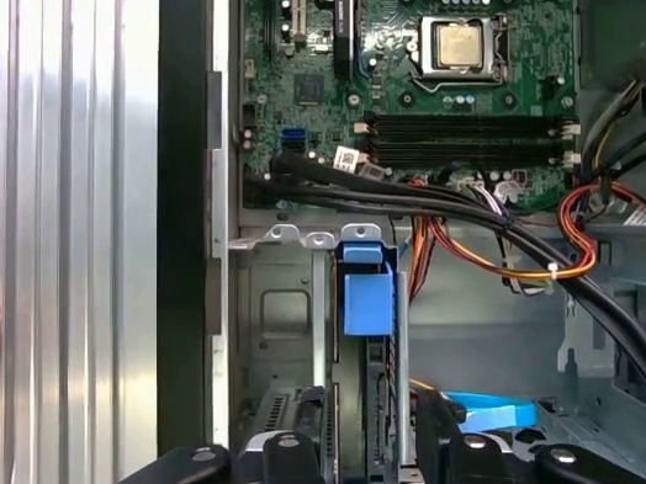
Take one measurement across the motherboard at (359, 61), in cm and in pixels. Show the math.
Actual size ≈ 24.4 cm
Opposite edges: (243, 61), (575, 61)
Apparent size = 575 − 243 = 332 px
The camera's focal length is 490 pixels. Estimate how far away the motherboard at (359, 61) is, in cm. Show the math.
Distance = focal length × actual size ÷ apparent size = 490 × 24.4 ÷ 332 = 36.0 cm
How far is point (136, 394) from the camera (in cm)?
36.1
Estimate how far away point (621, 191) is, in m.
0.313
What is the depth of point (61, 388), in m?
0.361
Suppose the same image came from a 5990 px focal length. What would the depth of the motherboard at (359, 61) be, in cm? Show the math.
Distance = focal length × actual size ÷ apparent size = 5990 × 24.4 ÷ 332 = 440.2 cm
